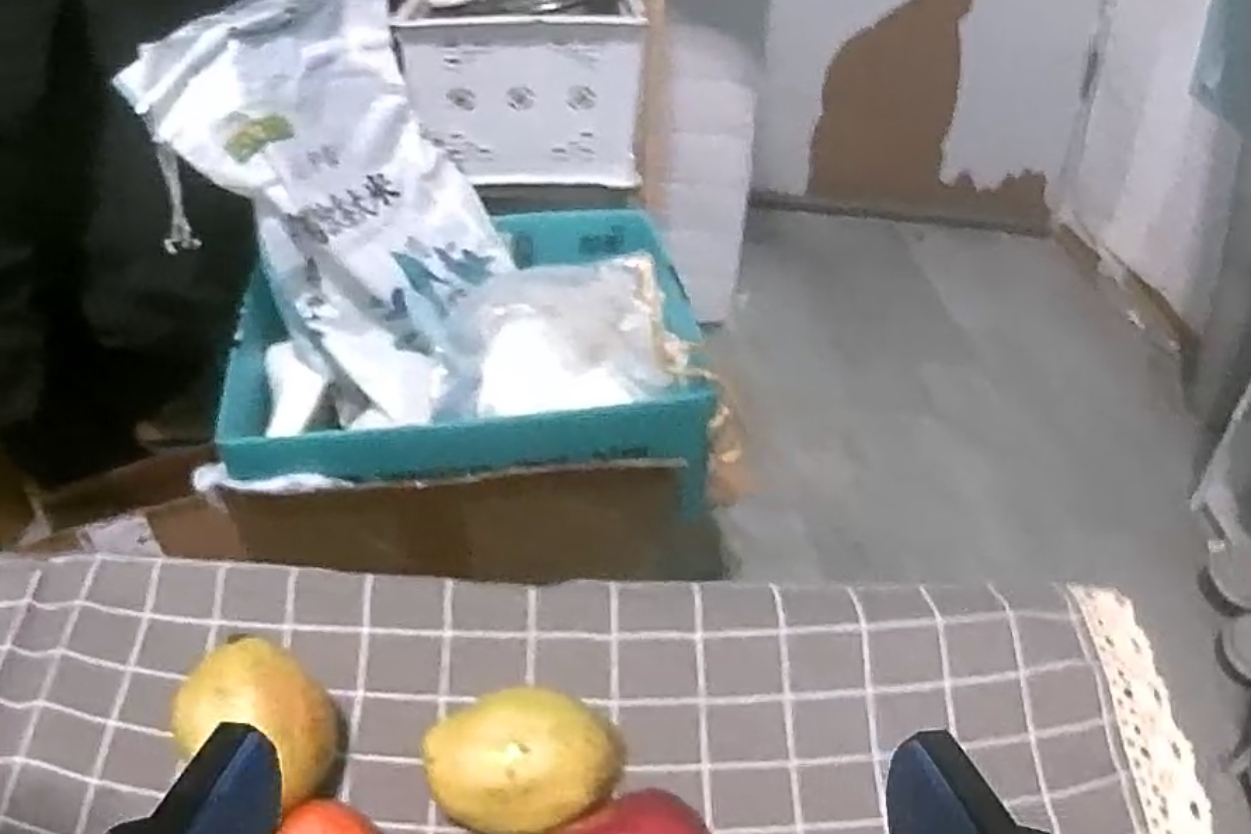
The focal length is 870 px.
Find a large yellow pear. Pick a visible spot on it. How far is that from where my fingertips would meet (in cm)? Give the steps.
Where the fingertips would meet: pixel (589, 750), depth: about 12.9 cm
Large yellow pear: pixel (514, 765), depth: about 31.9 cm
Ahead = object depth - fingertip depth = 31.9 - 12.9 = 19.0 cm
Right of the fingertips: about -2.7 cm
Down from the fingertips: about 6.0 cm
Total distance = sqrt(ahead^2 + right^2 + down^2) = sqrt(19.0^2 + (-2.7)^2 + 6.0^2) = 20.1 cm
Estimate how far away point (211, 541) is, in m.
0.784
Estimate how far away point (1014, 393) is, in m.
1.214
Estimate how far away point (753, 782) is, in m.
0.374
